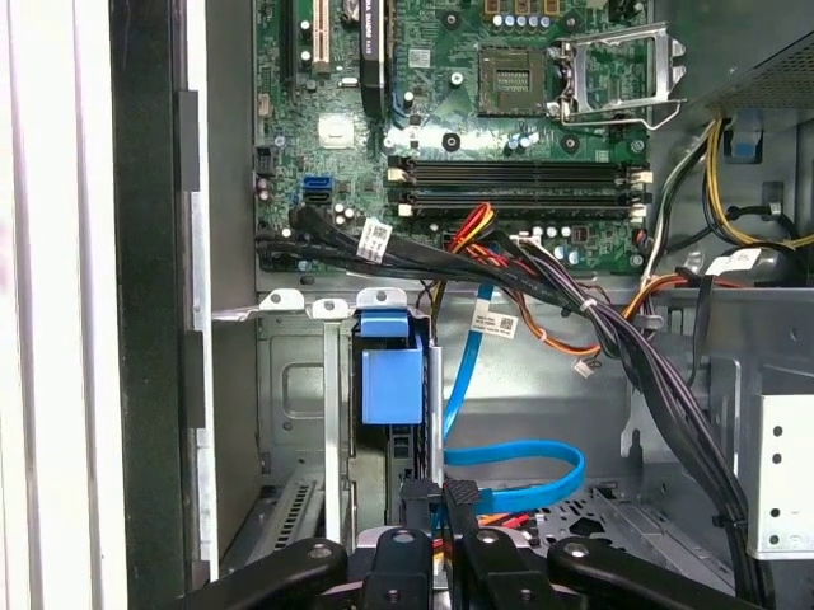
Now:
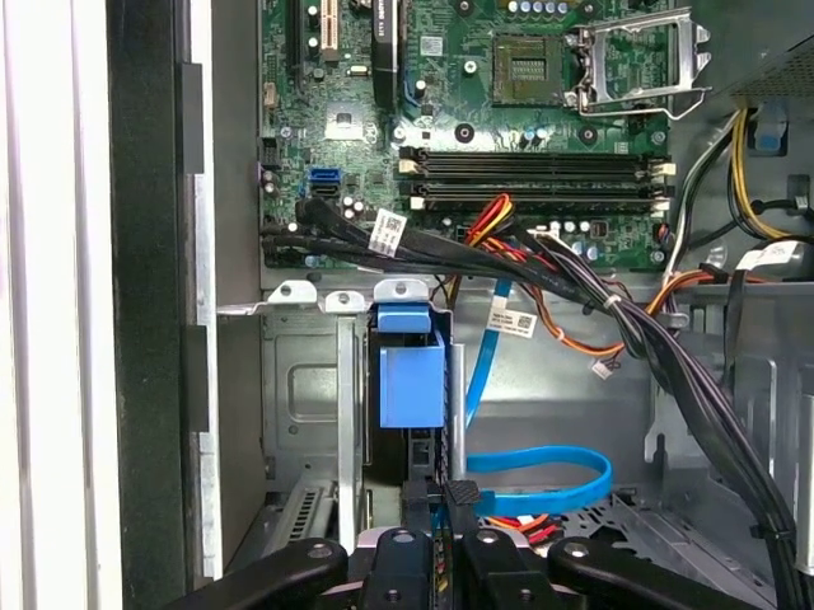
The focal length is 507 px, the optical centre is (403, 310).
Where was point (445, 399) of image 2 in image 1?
[425, 398]
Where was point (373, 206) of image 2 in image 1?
[363, 212]
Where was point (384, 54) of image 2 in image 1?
[371, 70]
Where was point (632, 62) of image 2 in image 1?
[613, 74]
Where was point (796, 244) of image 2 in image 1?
[761, 251]
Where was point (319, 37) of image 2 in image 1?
[312, 50]
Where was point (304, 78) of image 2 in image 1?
[297, 89]
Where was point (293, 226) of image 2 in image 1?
[286, 232]
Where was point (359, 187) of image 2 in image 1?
[350, 194]
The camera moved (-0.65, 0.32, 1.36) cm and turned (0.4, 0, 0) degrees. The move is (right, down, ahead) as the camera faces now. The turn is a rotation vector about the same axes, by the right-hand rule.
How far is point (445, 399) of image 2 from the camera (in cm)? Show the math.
In image 1: (425, 398)
Lens distortion: small
Without the rotation = (425, 398) rotated by (-0.4, 0, 0) degrees = (425, 402)
Disparity in x = 425 - 445 = -20 px
Pixels from centre = 425 - 403 = 22 px
Depth = (focal length × move right - pixels from centre × move ahead) / disparity = (507 × (-0.65) - 22 × 1.36) / (-20) = (-329.55 - 29.92) / (-20) = -359.47 / (-20) = 18.0 cm
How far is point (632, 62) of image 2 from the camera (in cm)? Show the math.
In image 1: (613, 74)
Lens distortion: small
Without the rotation = (613, 74) rotated by (-0.4, 0, 0) degrees = (612, 78)
Disparity in x = 612 - 632 = -20 px
Pixels from centre = 612 - 403 = 209 px
Depth = (focal length × move right - pixels from centre × move ahead) / disparity = (507 × (-0.65) - 209 × 1.36) / (-20) = (-329.55 - 284.24) / (-20) = -613.79 / (-20) = 30.7 cm
